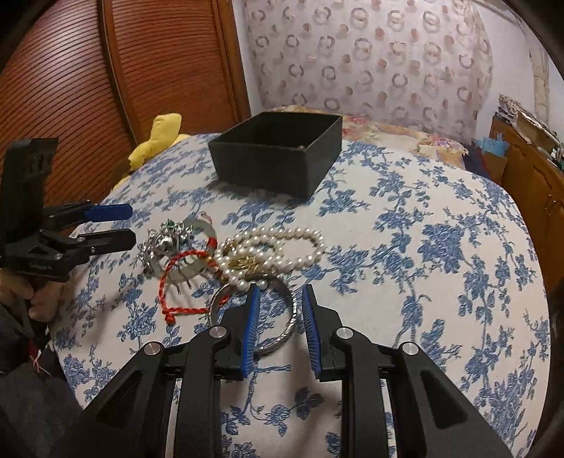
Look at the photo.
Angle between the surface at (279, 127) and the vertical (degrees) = 11
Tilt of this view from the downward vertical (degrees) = 45
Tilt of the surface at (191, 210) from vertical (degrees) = 90
